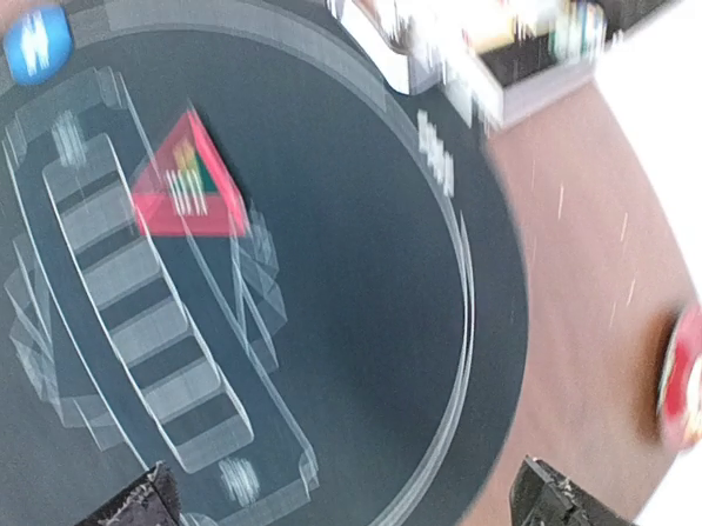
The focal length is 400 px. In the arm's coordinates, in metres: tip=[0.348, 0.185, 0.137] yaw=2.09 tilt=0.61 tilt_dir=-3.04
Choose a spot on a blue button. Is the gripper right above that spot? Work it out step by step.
Blue button: at (38, 46)
Spot straight below the gripper: (288, 410)
Error right in the image: about -0.183 m
Error up in the image: about 0.226 m
Image right, in the arm's axes = (cos(yaw), sin(yaw)) = (cos(2.09), sin(2.09)) = (-0.496, 0.868)
Image up, in the arm's axes = (-sin(yaw), cos(yaw)) = (-0.868, -0.496)
Move = error right * image right + error up * image up = -0.183 * (-0.496, 0.868) + 0.226 * (-0.868, -0.496) = (-0.105, -0.271) m
Target = tip + move = (0.348, 0.185) + (-0.105, -0.271) = (0.243, -0.086) m
Length of the move = sqrt((-0.105)^2 + (-0.271)^2) = 0.291 m
Lined up (within 0.02 m)? 0.291 >= 0.02, so no
